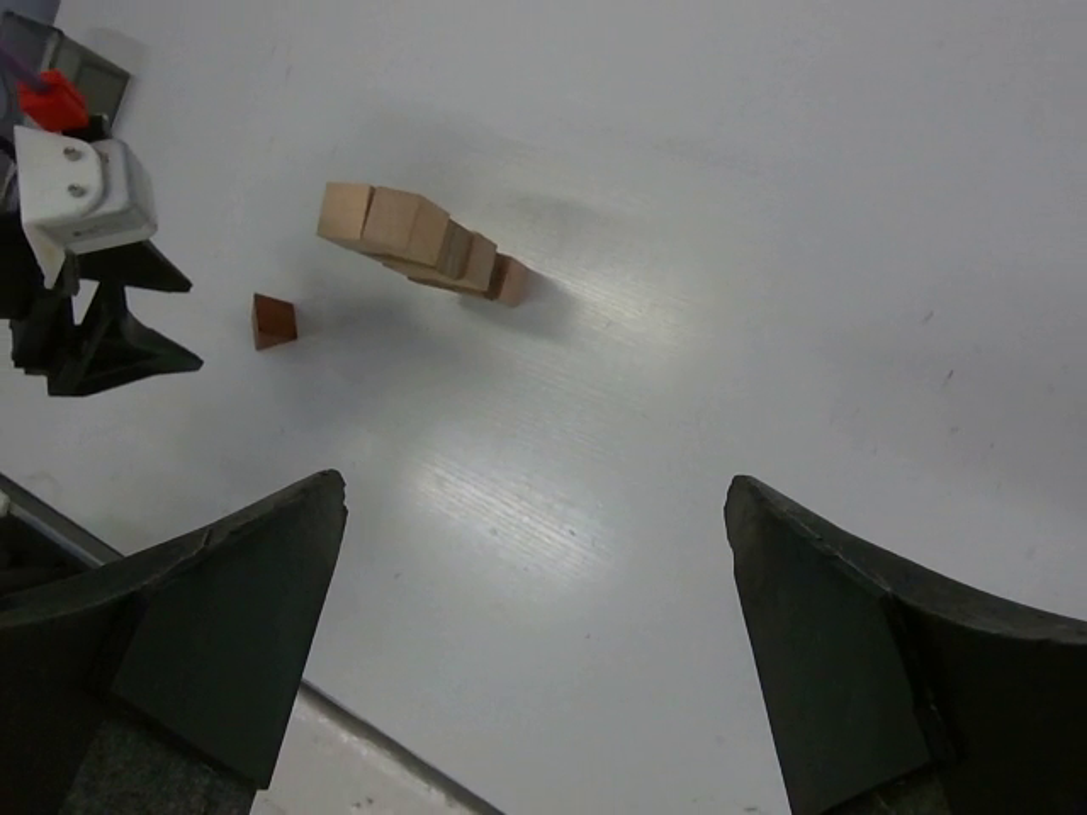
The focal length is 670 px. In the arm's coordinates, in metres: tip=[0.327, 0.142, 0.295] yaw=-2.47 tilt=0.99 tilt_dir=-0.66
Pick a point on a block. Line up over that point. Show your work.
Block: at (274, 314)
Going straight down, the gripper lands at: (704, 464)
Error right in the picture ≈ -0.314 m
Error up in the picture ≈ 0.110 m
Picture right, in the arm's axes = (cos(yaw), sin(yaw)) = (cos(-2.47), sin(-2.47)) = (-0.783, -0.622)
Picture up, in the arm's axes = (-sin(yaw), cos(yaw)) = (0.622, -0.783)
Move = error right * picture right + error up * picture up = -0.314 * (-0.783, -0.622) + 0.110 * (0.622, -0.783) = (0.314, 0.109) m
Target = tip + move = (0.327, 0.142) + (0.314, 0.109) = (0.641, 0.251) m
Length of the move = sqrt(0.314^2 + 0.109^2) = 0.332 m
Lined up already (within 0.02 m)? 0.332 >= 0.02, so no
